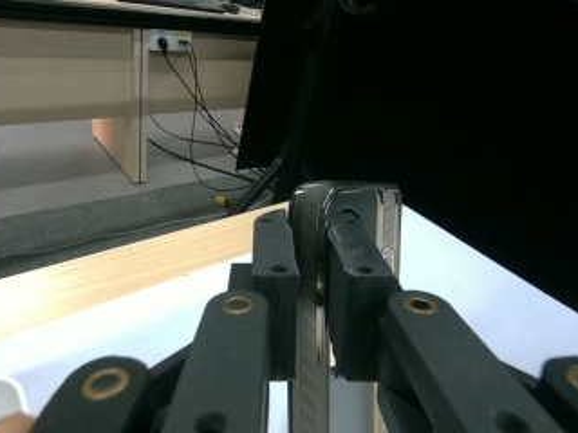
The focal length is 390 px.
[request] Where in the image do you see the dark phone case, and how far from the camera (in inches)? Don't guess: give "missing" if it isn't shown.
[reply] x=345, y=204, 4.4in
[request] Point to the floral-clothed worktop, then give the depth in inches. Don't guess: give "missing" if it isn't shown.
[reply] missing
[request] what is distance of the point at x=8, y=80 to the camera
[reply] 50.1in
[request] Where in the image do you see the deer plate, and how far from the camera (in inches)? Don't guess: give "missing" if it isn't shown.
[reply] missing
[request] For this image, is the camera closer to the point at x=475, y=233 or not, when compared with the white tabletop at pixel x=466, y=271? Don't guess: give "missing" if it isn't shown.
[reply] No
